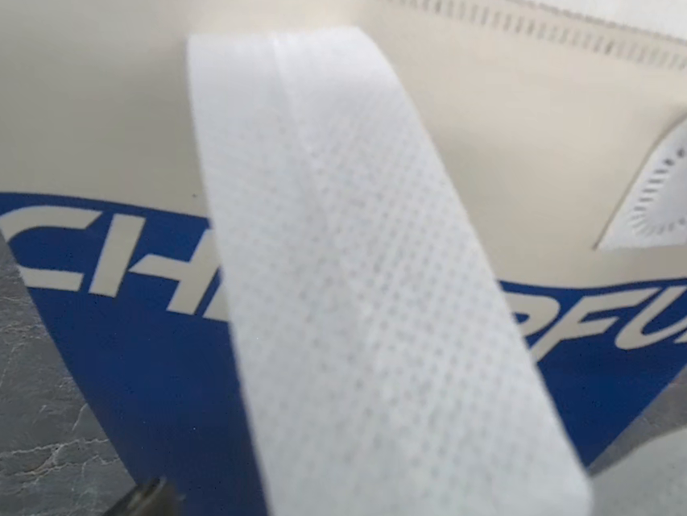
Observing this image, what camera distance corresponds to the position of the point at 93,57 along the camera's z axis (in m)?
0.094

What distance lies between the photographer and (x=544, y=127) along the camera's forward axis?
9.5cm

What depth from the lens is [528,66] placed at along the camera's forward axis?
87 millimetres

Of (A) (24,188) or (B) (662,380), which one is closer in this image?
(A) (24,188)

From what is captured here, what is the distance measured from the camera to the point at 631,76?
86 mm

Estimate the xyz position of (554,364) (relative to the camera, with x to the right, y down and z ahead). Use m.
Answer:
(0.061, 0.029, 0.152)

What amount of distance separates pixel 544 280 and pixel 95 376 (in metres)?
0.128

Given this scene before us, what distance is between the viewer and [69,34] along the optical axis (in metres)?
0.091

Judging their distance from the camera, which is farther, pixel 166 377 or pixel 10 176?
pixel 166 377

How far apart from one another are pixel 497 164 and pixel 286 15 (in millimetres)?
47

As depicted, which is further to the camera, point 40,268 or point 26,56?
point 40,268

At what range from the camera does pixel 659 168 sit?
0.328 ft

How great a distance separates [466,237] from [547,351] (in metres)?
0.094

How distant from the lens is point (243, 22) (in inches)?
3.41

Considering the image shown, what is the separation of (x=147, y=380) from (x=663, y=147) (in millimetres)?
148

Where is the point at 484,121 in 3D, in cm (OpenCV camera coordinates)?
(2.6, -2.4, 9.5)

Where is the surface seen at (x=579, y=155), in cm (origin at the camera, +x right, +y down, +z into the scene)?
(4.6, -1.9, 9.9)

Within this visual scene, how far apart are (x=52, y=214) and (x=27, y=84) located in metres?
0.031

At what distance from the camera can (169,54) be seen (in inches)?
3.62

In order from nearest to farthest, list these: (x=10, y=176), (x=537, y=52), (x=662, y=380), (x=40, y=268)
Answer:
(x=537, y=52) < (x=10, y=176) < (x=40, y=268) < (x=662, y=380)

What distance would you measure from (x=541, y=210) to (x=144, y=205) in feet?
0.271

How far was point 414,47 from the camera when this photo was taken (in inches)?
3.40

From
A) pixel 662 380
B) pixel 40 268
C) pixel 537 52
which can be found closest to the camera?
pixel 537 52
